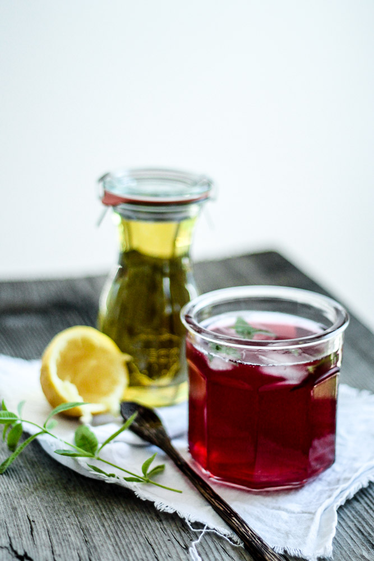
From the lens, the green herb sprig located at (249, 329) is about 560 mm away.
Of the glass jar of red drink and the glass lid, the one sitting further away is the glass lid.
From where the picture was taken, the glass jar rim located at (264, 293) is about 591 mm away.
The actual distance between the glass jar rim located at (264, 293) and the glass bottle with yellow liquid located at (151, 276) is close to 74 mm.
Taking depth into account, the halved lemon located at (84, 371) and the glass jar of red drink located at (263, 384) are 136 mm apart.
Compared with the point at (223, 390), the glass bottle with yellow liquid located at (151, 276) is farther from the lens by 92 mm.
